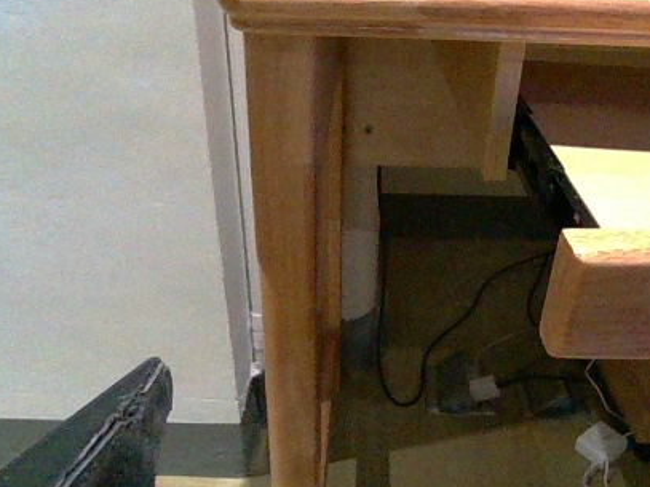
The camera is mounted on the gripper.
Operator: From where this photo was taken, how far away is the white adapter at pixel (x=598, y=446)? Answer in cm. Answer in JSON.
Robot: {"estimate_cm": 93.3}
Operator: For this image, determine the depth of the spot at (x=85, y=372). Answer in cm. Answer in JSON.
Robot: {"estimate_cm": 85.1}
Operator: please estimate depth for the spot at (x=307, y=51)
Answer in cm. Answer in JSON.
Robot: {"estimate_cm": 32.9}
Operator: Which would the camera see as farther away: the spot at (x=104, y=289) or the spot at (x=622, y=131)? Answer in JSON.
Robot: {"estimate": "spot at (x=104, y=289)"}
